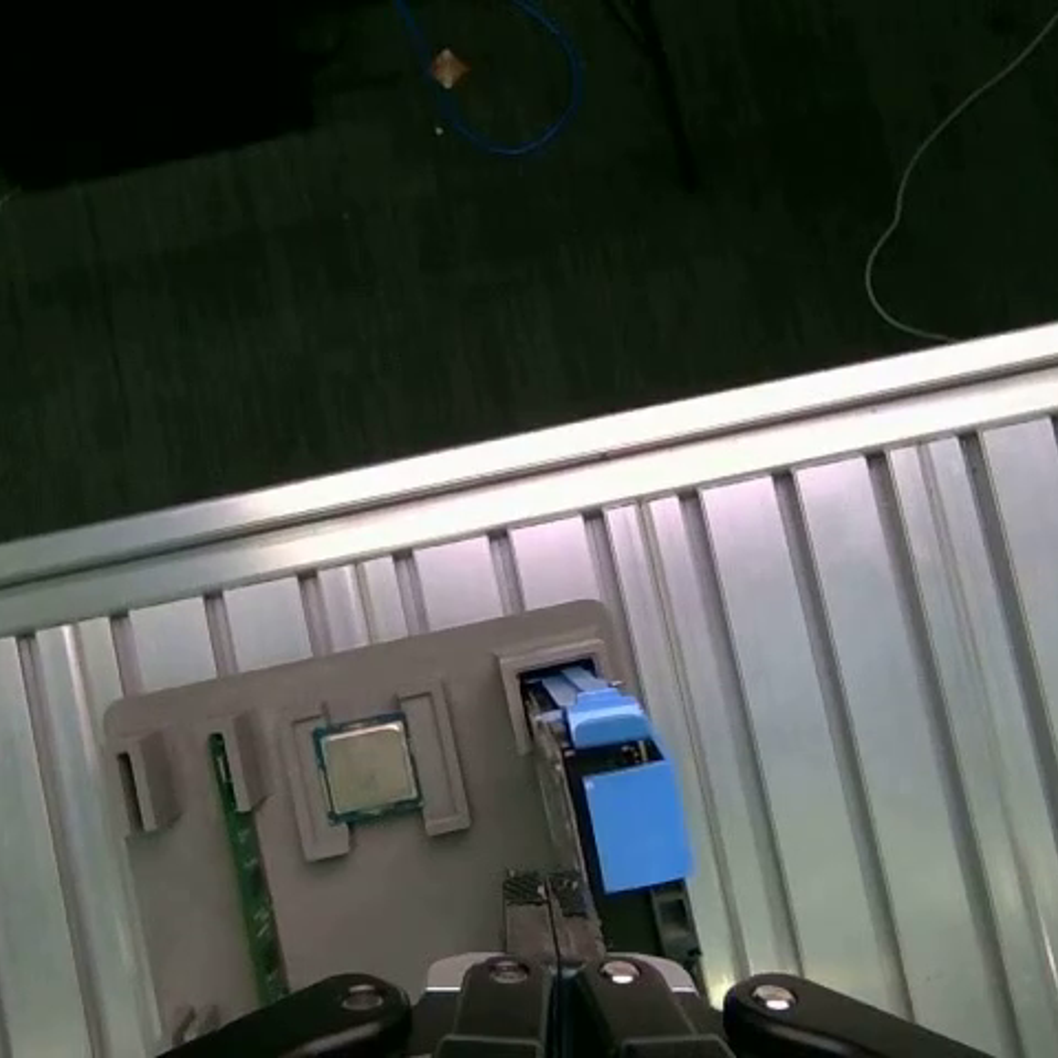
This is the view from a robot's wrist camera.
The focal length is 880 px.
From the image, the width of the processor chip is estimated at three centimetres.
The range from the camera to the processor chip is thirty-three centimetres.
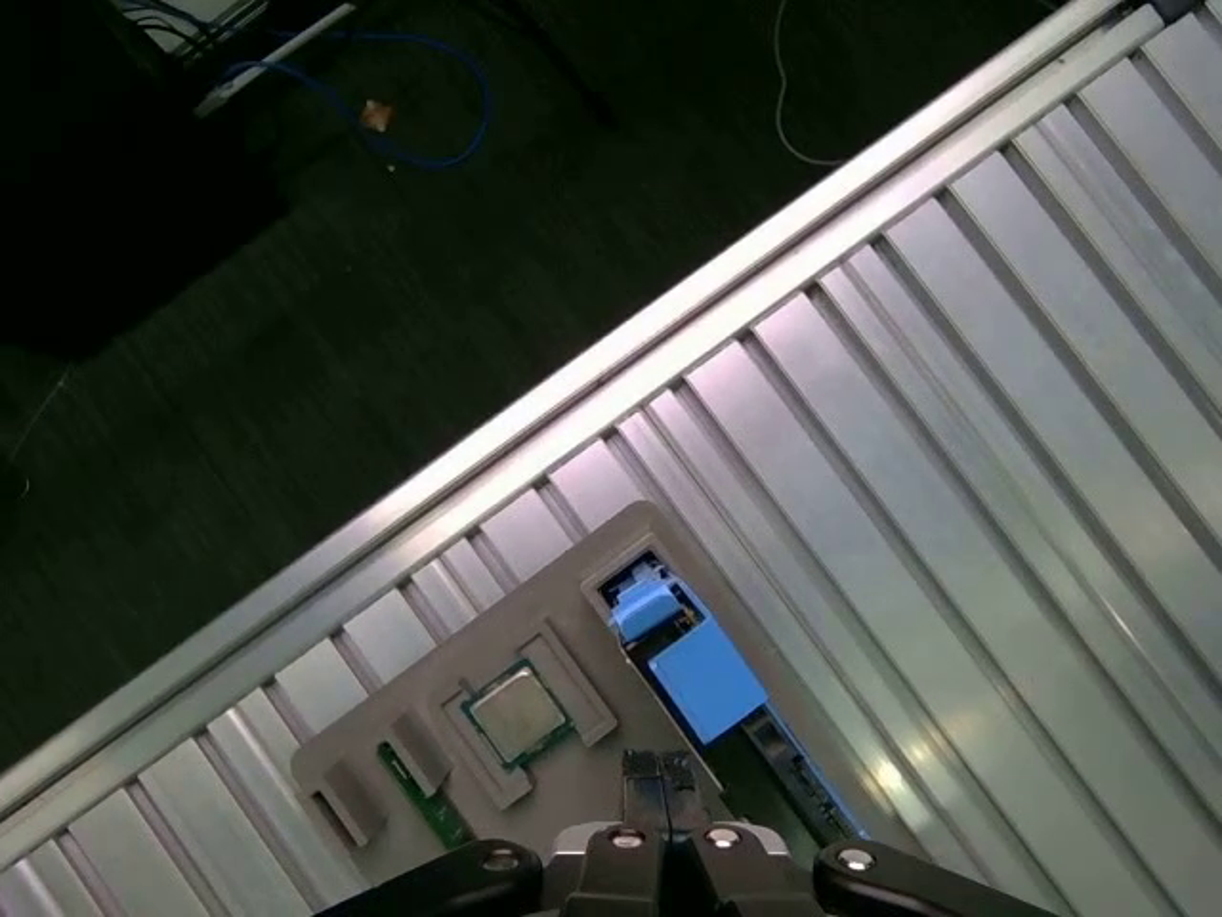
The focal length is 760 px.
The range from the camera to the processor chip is thirty-three centimetres.
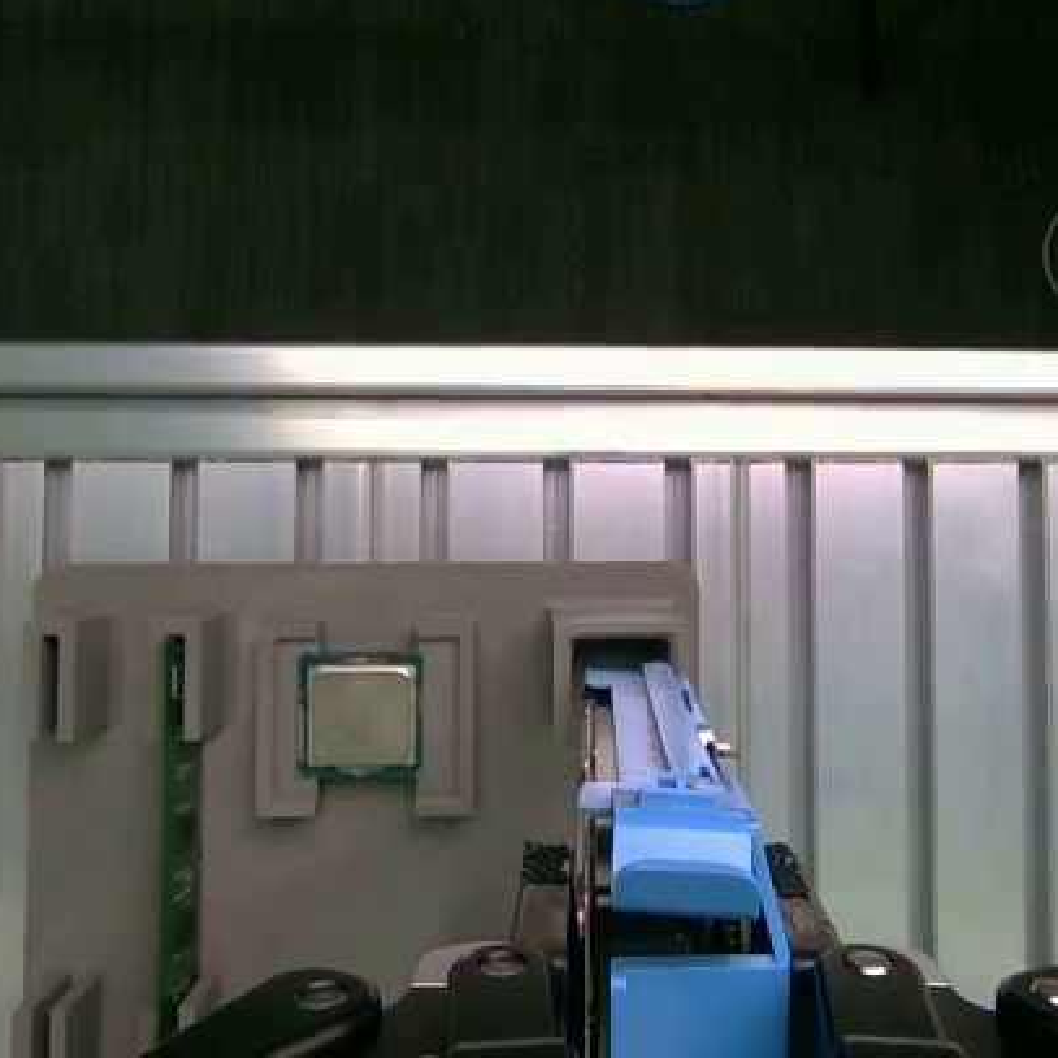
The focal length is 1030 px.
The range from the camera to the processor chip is thirty-one centimetres.
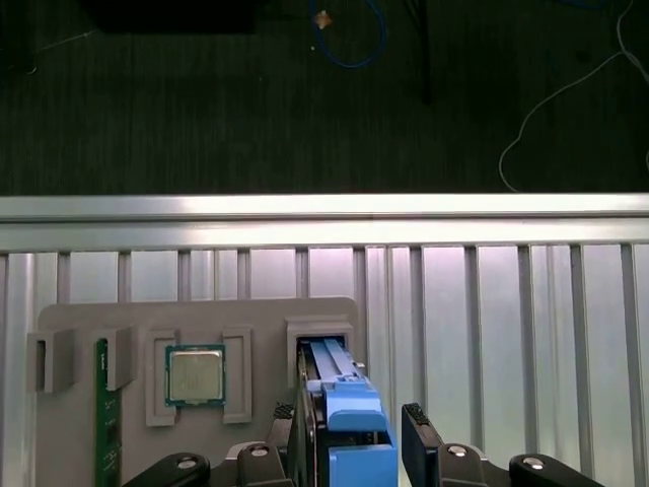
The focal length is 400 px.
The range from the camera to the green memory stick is twenty-four centimetres.
